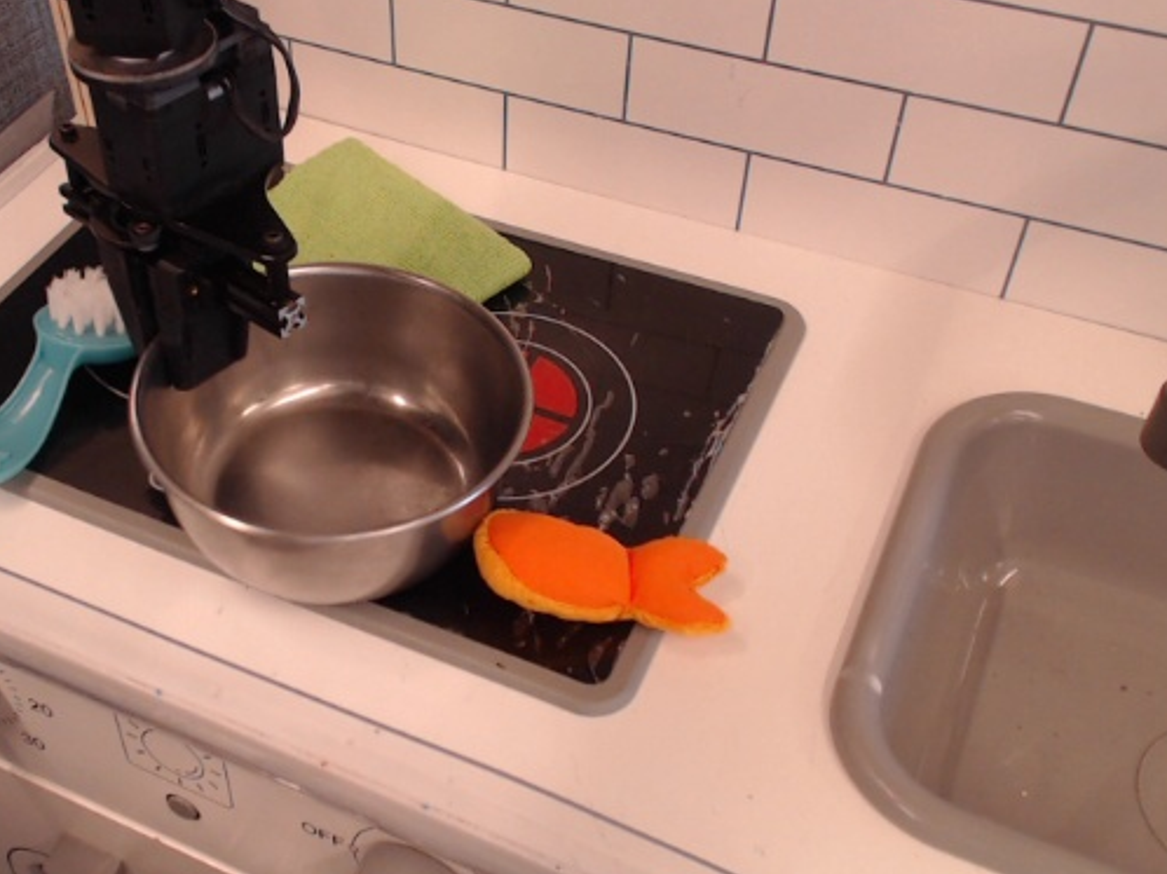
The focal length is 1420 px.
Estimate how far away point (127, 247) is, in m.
0.43
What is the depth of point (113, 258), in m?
0.43
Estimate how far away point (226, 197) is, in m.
0.41
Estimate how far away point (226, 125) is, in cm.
40.5
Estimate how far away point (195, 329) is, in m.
0.42
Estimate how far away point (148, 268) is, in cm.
43.7
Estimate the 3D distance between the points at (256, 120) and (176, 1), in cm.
5.0
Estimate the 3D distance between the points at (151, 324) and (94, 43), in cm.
10.0
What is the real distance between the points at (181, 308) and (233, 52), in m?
0.07
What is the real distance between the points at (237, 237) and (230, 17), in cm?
6.3
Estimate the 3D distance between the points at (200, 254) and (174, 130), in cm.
3.8
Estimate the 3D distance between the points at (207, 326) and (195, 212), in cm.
4.6
